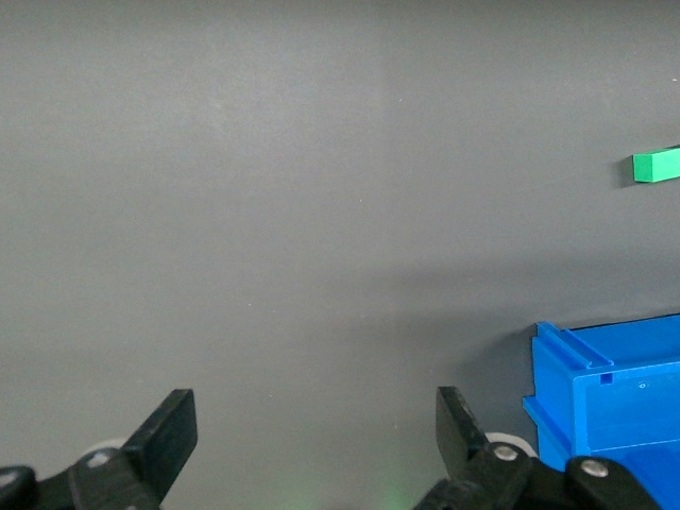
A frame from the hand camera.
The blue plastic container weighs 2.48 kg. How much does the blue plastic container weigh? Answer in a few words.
2.48 kg
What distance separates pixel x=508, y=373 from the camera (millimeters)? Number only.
596
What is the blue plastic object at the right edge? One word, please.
Bin
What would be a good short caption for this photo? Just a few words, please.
Robot gripper above a grey surface
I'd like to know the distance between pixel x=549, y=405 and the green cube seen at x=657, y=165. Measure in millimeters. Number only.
330
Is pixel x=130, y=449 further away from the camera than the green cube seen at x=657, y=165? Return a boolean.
False
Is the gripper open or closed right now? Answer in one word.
Open
